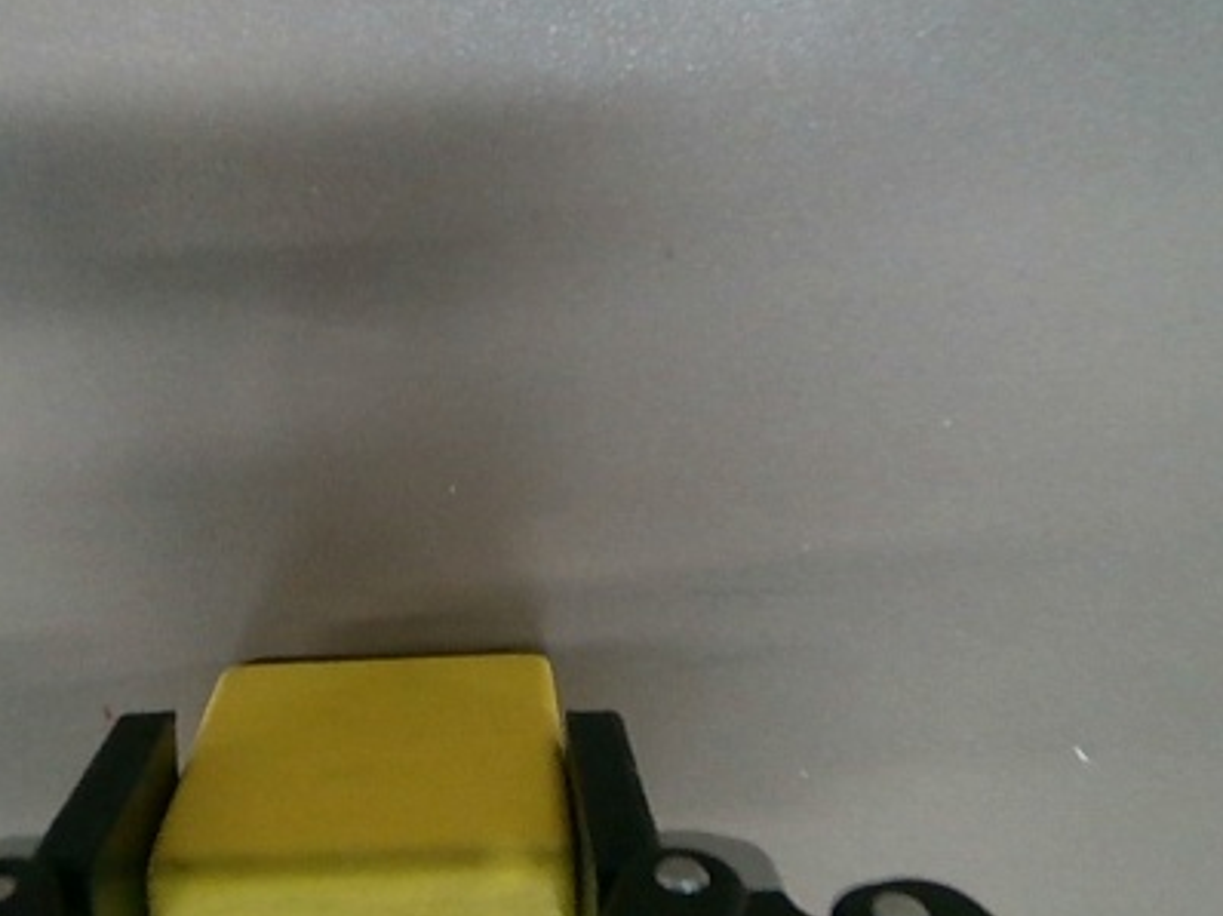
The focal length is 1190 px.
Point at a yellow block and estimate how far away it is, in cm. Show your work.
Location: (361, 856)
Edge pixels: (150, 873), (571, 859)
Size in the image = √((571 − 150)² + (873 − 859)²) = 421 px
Physical size ≈ 4.5 cm
Distance from the camera = focal length × physical size / size in the image = 1190 × 4.5 / 421 = 12.7 cm
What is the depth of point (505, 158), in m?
0.158
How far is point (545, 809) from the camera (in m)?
0.132
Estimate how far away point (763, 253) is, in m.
0.160
